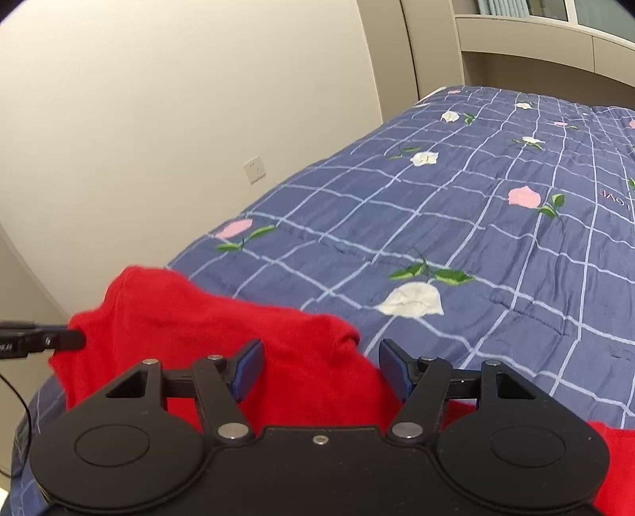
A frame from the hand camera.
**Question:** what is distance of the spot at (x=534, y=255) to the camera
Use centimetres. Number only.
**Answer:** 21.1

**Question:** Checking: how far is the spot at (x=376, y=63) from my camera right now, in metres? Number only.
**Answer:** 1.346

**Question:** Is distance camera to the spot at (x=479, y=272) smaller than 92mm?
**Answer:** No.

